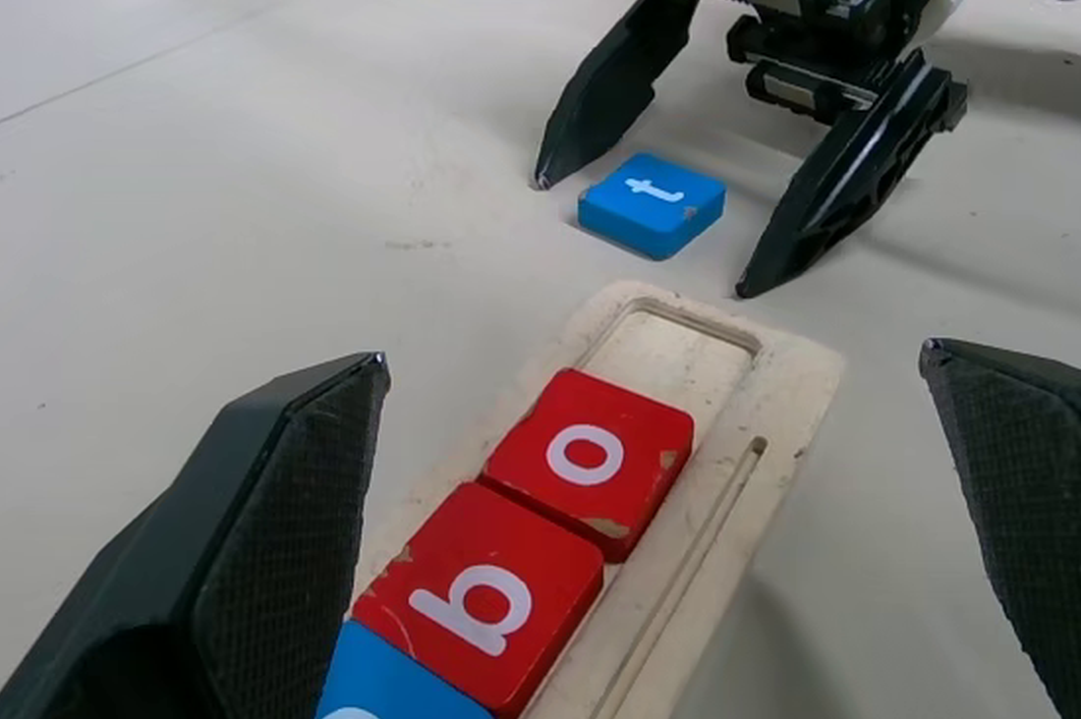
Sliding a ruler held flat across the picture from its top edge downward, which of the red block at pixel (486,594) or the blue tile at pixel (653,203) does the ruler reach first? The blue tile.
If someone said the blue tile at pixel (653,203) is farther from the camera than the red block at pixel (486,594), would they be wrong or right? Right.
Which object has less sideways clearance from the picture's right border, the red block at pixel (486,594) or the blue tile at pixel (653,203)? The blue tile.
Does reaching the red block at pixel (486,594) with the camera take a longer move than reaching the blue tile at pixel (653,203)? No.
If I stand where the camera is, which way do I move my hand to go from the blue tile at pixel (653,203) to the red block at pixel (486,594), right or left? Left.
